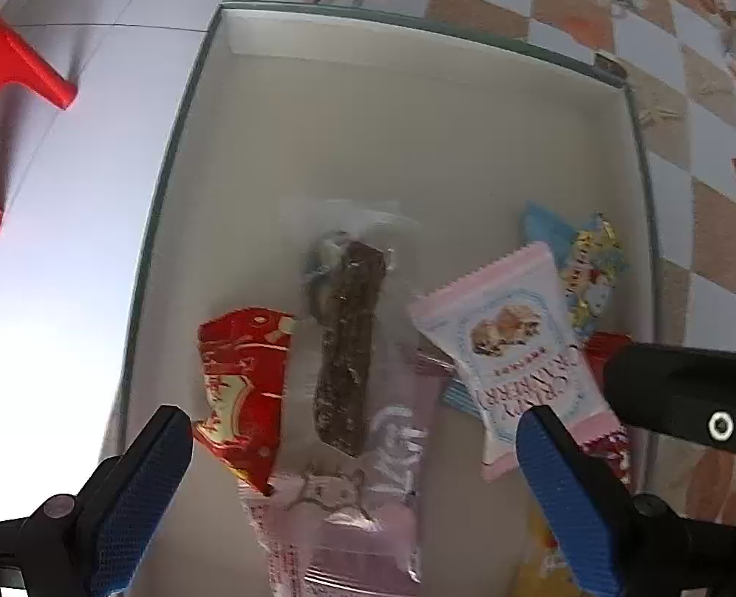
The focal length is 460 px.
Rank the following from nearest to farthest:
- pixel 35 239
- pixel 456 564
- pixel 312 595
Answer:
pixel 312 595 < pixel 456 564 < pixel 35 239

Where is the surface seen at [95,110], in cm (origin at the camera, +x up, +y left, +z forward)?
(39.9, 57.7, 78.0)

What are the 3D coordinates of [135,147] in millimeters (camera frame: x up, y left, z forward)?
(296, 454, 771)

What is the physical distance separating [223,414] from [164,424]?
1.71 inches

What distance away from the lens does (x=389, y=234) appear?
7.39 inches

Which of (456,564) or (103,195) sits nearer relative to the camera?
(456,564)

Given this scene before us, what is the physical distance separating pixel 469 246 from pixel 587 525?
13.7 cm

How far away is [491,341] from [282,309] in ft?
0.27

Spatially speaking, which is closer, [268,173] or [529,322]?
[529,322]

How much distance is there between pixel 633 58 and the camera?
0.23 meters

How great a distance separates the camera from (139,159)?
767 millimetres

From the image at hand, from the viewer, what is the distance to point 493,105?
8.17 inches

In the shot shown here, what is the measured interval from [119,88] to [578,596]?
1.07m

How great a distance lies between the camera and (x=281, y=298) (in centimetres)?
17.9

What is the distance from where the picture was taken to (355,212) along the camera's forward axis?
0.617ft

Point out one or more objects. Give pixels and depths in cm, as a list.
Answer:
- yellow packet (542,576): 15.5 cm
- pink packet (343,532): 13.9 cm
- shallow white box (422,29): 17.9 cm
- red packet (239,377): 13.8 cm
- pink-white cranberry packet (513,355): 15.0 cm

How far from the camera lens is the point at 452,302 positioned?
0.16m

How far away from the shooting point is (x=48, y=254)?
719mm
